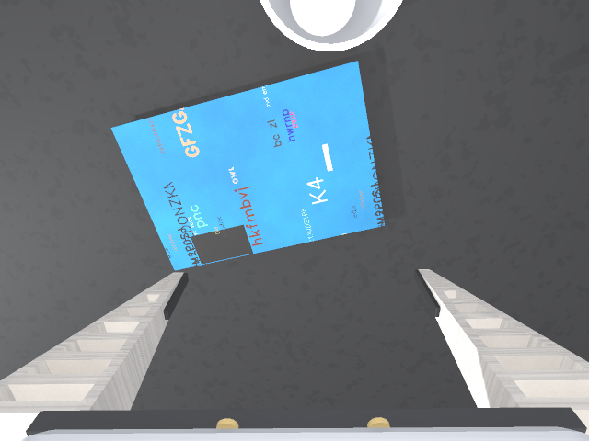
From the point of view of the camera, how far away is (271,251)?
0.283m

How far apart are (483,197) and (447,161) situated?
0.139 ft

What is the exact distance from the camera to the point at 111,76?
23.3 centimetres

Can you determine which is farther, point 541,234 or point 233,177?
point 541,234

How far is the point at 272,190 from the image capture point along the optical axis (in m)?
0.251

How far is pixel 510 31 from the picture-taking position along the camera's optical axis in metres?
0.218

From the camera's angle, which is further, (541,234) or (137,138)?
(541,234)

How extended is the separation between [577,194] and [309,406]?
30.2 cm

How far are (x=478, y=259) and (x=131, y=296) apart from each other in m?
0.296

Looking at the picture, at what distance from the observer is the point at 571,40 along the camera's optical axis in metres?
0.219

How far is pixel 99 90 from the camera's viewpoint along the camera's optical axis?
0.777ft

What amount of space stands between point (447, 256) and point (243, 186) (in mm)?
174

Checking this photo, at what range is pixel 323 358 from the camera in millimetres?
327

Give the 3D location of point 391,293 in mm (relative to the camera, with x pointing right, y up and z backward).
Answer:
(83, -63, -296)

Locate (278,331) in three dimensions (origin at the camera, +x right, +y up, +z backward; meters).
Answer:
(-0.015, -0.101, -0.315)

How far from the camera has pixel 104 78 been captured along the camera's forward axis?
234mm
